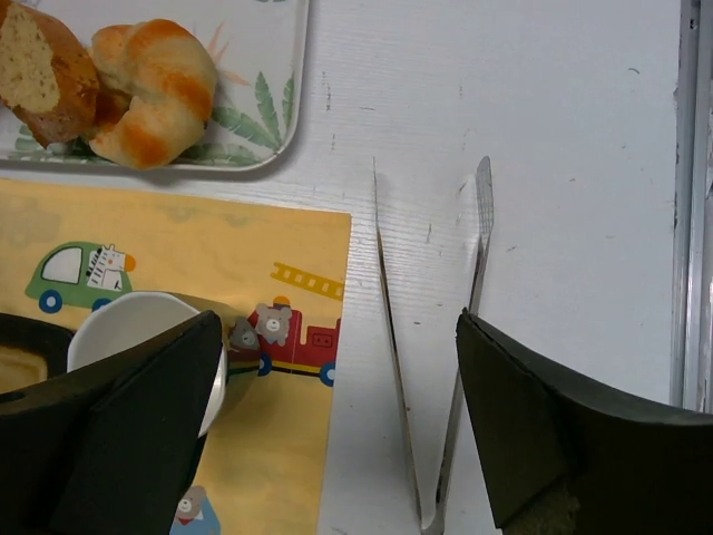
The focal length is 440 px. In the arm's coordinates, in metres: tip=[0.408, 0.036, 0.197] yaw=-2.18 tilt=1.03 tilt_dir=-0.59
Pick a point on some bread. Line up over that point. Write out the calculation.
Bread: pixel (48, 73)
Going straight down, the gripper lands at: (355, 330)
Offset right in the image: about -0.207 m
Offset up in the image: about 0.169 m
Image right, in the arm's axes = (cos(yaw), sin(yaw)) = (cos(-2.18), sin(-2.18)) = (-0.572, -0.820)
Image up, in the arm's axes = (-sin(yaw), cos(yaw)) = (0.820, -0.572)
Move = offset right * image right + offset up * image up = -0.207 * (-0.572, -0.820) + 0.169 * (0.820, -0.572) = (0.257, 0.073) m
Target = tip + move = (0.408, 0.036) + (0.257, 0.073) = (0.665, 0.109) m
Length of the move = sqrt(0.257^2 + 0.073^2) = 0.267 m
Lined up already (within 0.02 m)? 0.267 >= 0.02, so no
